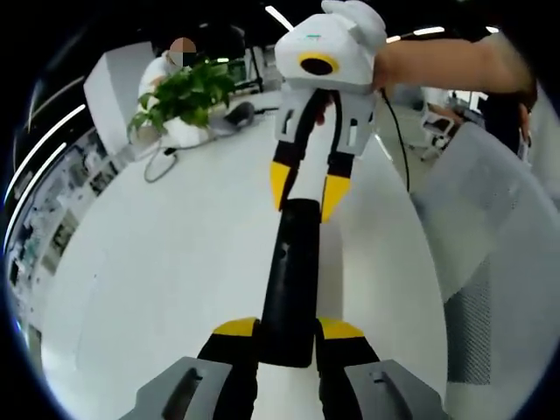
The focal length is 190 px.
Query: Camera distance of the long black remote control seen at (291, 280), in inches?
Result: Roughly 4.9 inches.
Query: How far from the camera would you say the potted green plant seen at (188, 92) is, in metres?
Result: Somewhere near 0.346 metres.
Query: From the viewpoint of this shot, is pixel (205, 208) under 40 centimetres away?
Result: Yes
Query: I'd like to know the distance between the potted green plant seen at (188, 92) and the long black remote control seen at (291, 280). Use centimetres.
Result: I'd say 52.5 centimetres.
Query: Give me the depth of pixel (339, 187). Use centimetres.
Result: Approximately 16.7 centimetres.
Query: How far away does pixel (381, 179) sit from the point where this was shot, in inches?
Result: Depth: 10.9 inches.
